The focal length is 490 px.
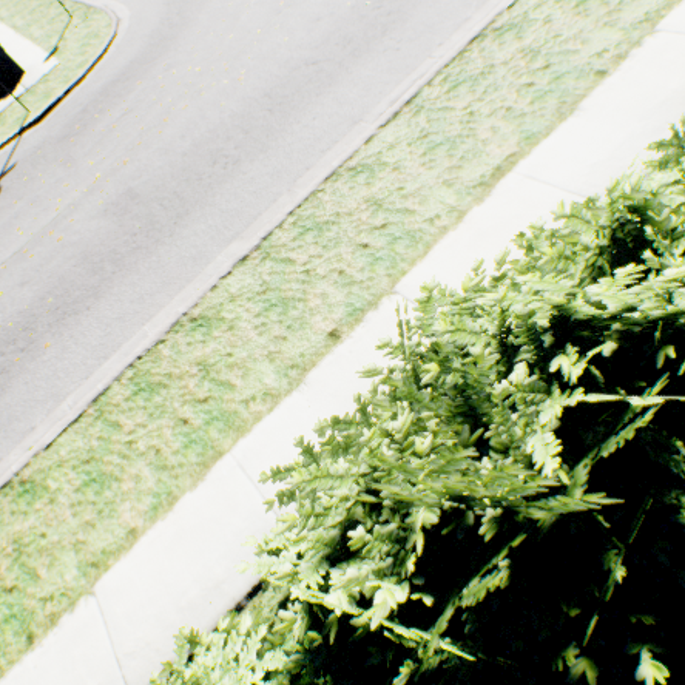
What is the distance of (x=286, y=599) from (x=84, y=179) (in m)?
8.66

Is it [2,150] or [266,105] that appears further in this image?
[2,150]

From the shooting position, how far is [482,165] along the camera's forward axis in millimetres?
5343

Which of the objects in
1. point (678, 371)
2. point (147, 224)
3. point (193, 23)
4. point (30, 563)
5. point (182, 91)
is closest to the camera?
point (678, 371)

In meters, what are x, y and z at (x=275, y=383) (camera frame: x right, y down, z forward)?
(-0.68, 0.41, 4.90)

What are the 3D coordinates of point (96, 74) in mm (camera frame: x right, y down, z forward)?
(-5867, -6355, 11244)

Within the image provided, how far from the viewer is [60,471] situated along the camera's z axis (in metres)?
5.35

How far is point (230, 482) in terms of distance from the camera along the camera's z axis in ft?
14.9

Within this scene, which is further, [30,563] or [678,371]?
[30,563]

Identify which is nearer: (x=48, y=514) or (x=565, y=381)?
(x=565, y=381)

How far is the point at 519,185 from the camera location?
505cm

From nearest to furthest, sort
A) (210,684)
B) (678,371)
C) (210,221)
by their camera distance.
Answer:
(678,371), (210,684), (210,221)

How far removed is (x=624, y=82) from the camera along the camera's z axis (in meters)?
5.22

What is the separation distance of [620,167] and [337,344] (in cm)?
312

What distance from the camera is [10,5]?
18.3 metres

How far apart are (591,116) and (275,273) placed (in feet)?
12.1

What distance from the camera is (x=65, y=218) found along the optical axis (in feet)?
27.5

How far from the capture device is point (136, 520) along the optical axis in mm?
4689

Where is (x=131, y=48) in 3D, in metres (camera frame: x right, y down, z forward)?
(-5.00, -6.94, 11.22)

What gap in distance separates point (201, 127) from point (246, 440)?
5.96 meters

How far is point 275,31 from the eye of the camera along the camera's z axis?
8916 millimetres

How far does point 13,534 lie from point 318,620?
163 inches

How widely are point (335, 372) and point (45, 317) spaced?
5.04m
